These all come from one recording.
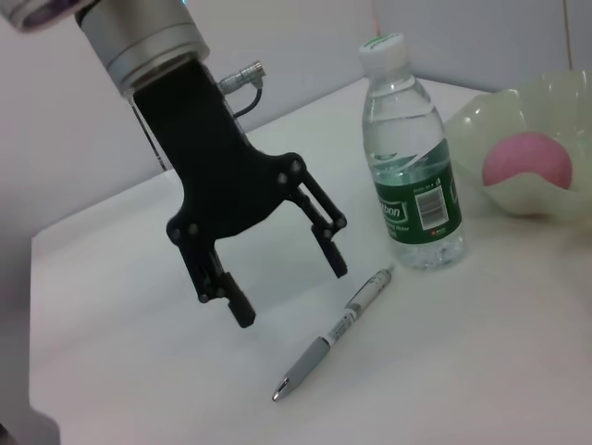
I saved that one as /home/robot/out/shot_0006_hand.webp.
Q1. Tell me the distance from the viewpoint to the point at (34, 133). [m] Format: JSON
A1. {"estimate_m": 0.767}

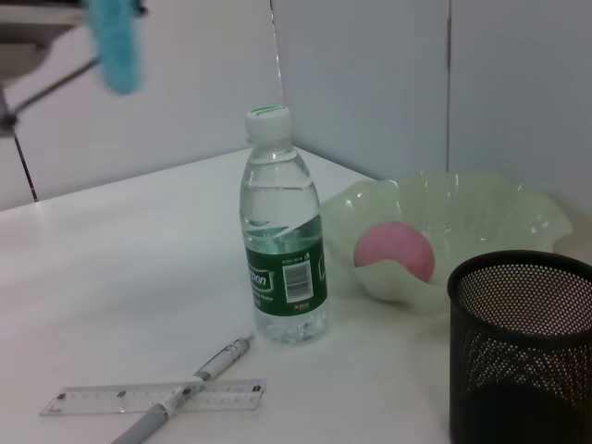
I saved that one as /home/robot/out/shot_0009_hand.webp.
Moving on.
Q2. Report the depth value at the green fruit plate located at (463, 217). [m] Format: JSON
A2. {"estimate_m": 0.561}

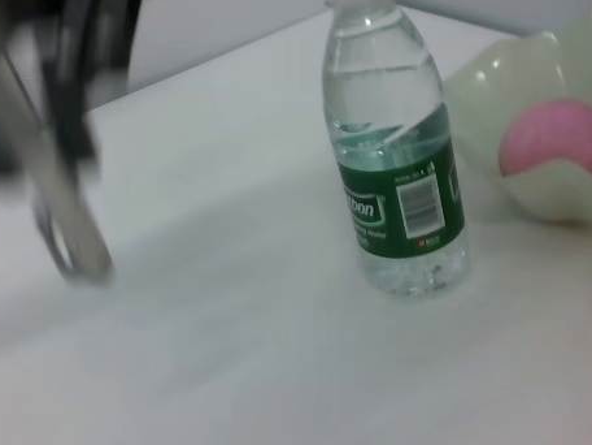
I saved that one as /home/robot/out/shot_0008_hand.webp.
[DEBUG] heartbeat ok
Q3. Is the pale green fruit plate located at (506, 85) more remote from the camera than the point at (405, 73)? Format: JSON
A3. {"estimate": true}

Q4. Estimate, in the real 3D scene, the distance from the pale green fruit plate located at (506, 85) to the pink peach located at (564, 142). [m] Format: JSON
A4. {"estimate_m": 0.119}

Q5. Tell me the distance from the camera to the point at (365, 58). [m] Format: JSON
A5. {"estimate_m": 0.368}

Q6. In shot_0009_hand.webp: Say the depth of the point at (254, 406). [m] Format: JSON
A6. {"estimate_m": 0.381}

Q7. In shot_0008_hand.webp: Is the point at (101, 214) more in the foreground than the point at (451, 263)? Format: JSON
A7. {"estimate": false}

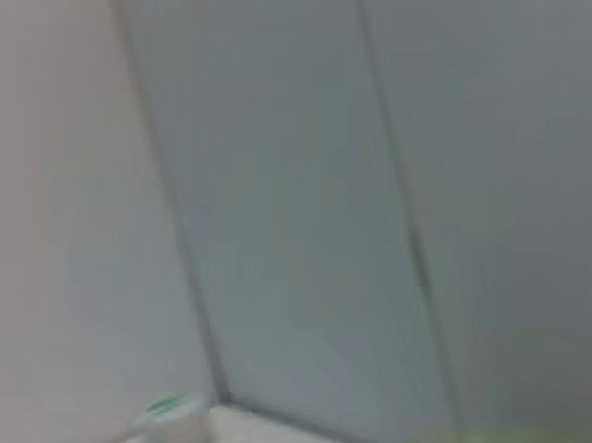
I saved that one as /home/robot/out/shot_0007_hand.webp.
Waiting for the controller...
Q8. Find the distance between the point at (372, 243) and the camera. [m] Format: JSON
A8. {"estimate_m": 0.577}

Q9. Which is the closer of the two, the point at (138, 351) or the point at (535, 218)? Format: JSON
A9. {"estimate": "point at (535, 218)"}

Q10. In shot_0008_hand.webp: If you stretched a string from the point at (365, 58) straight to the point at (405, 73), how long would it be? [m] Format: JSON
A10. {"estimate_m": 0.020}

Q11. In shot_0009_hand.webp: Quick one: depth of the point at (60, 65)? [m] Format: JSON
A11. {"estimate_m": 0.755}

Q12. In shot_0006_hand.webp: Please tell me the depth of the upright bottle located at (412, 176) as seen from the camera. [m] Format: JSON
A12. {"estimate_m": 0.406}

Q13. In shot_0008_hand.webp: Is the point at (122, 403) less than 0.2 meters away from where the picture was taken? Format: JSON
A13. {"estimate": false}

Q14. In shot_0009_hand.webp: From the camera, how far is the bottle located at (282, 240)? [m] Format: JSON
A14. {"estimate_m": 0.399}

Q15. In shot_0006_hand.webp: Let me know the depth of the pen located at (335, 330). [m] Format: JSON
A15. {"estimate_m": 0.411}

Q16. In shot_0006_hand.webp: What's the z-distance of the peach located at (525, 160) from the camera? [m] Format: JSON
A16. {"estimate_m": 0.445}

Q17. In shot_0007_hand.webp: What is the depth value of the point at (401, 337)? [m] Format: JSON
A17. {"estimate_m": 0.582}

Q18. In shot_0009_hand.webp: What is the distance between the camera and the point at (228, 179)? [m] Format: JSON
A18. {"estimate_m": 0.811}

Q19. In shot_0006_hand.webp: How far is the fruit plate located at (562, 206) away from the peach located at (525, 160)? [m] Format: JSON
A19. {"estimate_m": 0.048}

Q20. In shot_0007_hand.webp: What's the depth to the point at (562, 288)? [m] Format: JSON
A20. {"estimate_m": 0.453}

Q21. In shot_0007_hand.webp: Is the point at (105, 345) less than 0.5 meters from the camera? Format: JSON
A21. {"estimate": false}

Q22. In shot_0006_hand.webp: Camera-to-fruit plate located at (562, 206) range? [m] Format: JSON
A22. {"estimate_m": 0.420}

